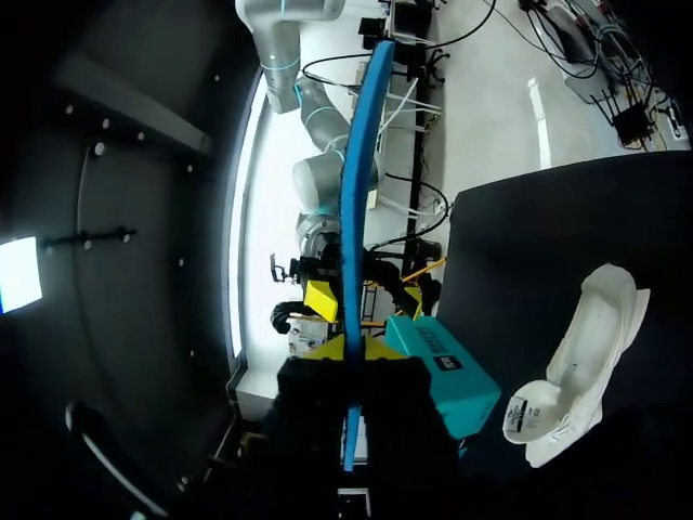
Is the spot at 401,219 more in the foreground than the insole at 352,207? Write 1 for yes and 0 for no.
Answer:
0
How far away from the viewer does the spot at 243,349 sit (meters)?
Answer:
3.23
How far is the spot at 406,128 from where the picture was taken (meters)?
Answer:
2.92
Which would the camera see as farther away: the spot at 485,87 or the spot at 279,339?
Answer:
spot at 279,339
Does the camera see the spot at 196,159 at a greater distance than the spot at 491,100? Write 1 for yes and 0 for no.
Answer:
1
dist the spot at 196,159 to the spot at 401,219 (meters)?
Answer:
2.97
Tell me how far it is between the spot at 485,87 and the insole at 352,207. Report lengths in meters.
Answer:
2.25
